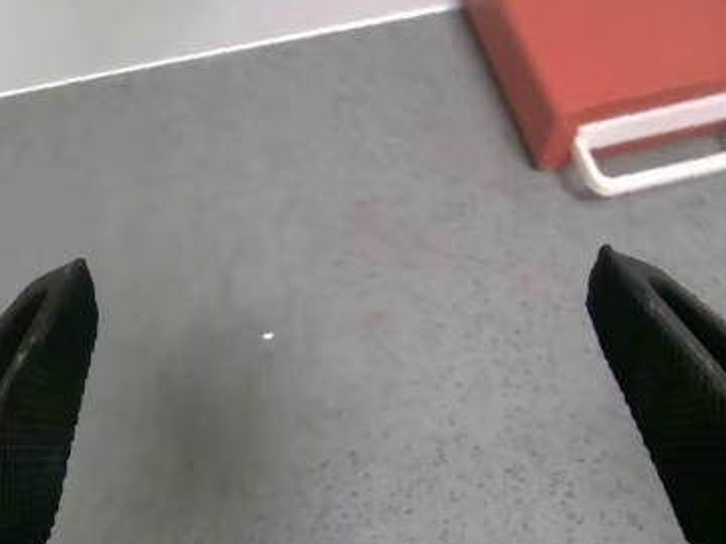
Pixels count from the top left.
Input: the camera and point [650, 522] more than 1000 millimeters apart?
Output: No
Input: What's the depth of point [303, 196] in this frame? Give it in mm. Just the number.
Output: 584
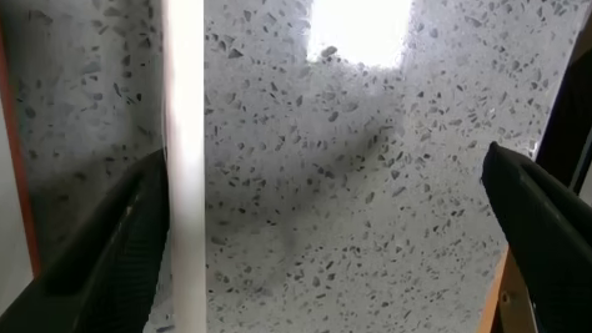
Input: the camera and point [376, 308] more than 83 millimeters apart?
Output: Yes
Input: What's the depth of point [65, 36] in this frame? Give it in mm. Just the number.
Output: 121
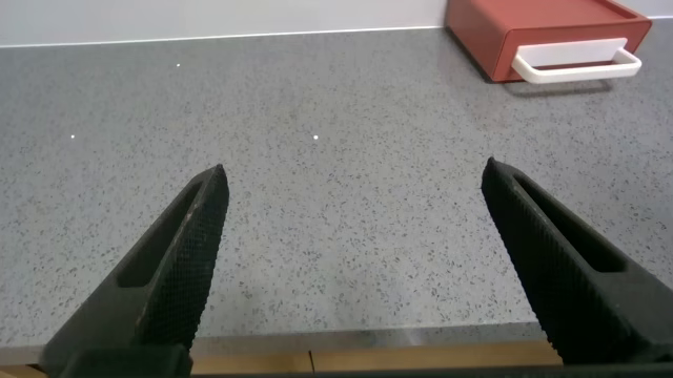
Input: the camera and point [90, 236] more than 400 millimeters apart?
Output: No
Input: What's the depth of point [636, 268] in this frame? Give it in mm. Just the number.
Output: 74
